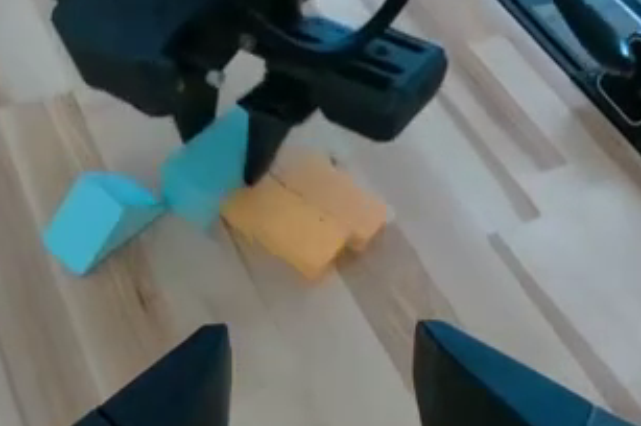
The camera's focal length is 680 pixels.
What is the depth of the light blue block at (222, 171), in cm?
34.0
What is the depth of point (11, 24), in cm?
41.2
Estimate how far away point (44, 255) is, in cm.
32.8
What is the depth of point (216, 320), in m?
0.323
